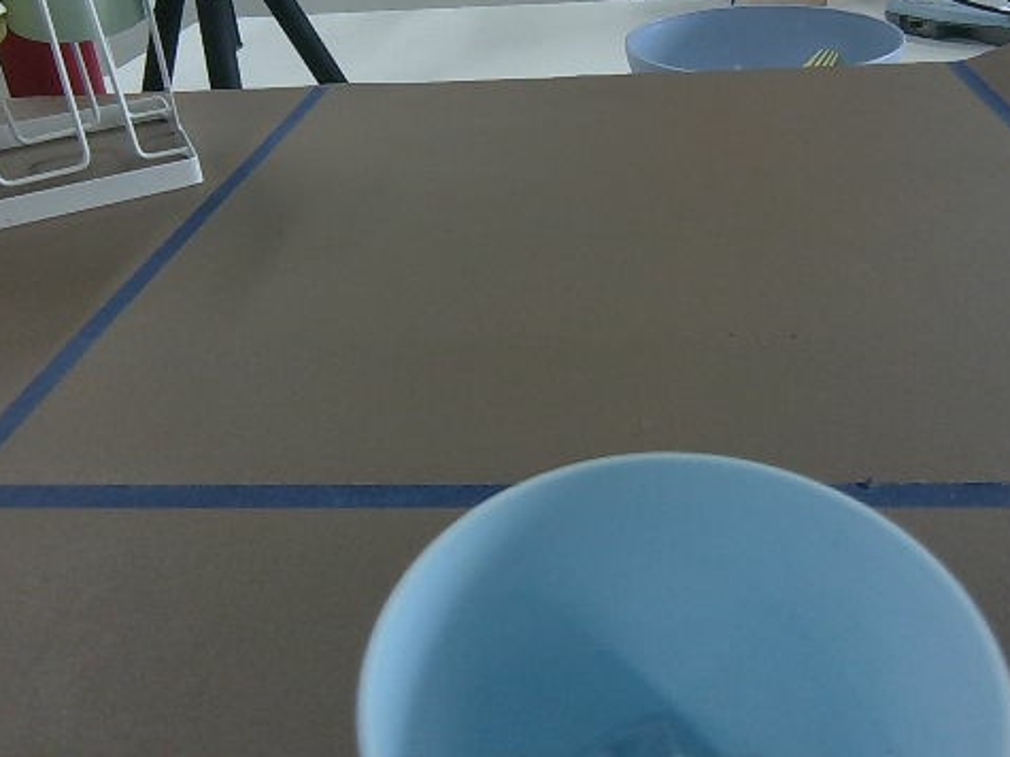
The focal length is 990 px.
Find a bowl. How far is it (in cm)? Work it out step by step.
Position in the image: (717, 39)
Endpoints: (625, 42), (899, 31)
Size in pixels = sqrt((899 - 625)^2 + (42 - 31)^2) = 274 px
Actual size ≈ 19.8 cm
Distance from the camera = focal length * actual size / size in pixels = 990 * 19.8 / 274 = 71.5 cm
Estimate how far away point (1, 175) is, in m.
0.522
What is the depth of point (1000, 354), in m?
0.325
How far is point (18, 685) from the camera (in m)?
0.229
